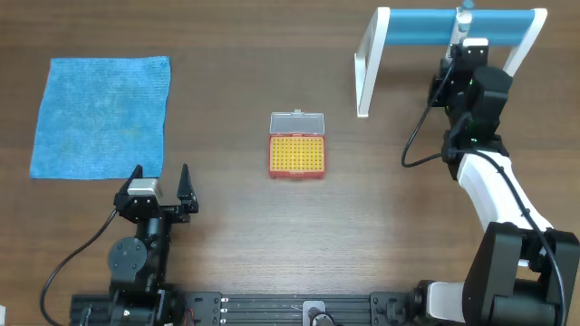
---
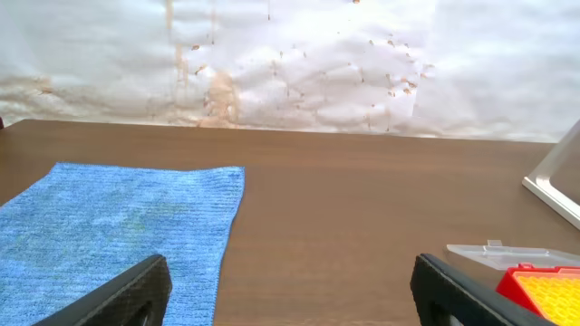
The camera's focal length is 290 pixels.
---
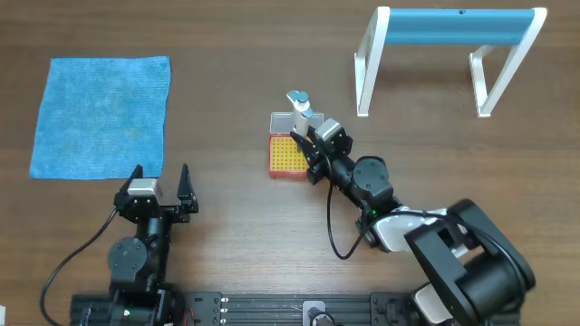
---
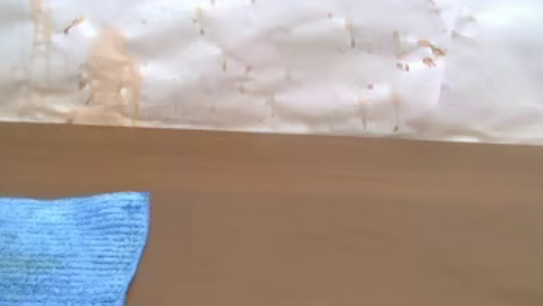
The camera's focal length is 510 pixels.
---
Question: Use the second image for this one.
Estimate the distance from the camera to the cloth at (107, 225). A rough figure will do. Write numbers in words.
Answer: Thirty-five centimetres

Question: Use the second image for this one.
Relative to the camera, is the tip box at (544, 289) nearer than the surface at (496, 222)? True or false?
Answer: True

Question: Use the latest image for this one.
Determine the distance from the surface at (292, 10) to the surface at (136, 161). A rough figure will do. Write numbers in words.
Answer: Twenty-four centimetres

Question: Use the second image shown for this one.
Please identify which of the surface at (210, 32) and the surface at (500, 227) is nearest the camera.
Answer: The surface at (500, 227)

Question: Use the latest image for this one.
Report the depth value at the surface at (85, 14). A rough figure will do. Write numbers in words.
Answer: Fifty-six centimetres

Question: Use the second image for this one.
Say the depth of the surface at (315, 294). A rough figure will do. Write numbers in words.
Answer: Twenty-eight centimetres

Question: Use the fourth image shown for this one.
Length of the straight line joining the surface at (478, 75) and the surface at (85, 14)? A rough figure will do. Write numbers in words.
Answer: Forty-six centimetres

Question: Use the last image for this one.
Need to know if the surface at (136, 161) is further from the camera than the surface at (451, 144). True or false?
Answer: False

